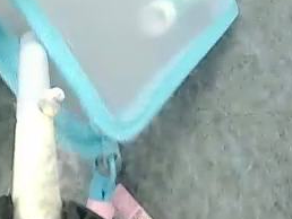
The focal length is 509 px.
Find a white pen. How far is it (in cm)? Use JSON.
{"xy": [35, 192], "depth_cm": 13.8}
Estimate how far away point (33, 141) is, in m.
0.154
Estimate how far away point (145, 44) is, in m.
0.279
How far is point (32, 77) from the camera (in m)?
0.190
